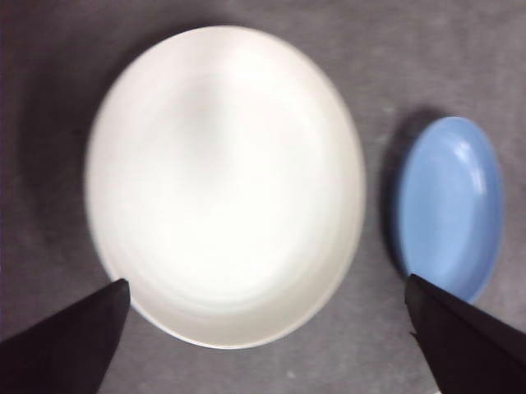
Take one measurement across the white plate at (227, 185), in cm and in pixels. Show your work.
Real size ≈ 19.6 cm
Opposite edges: (225, 26), (225, 348)
Size in pixels = 348 - 26 = 322 px
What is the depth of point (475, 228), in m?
0.44
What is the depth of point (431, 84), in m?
0.40
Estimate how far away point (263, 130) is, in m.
0.27
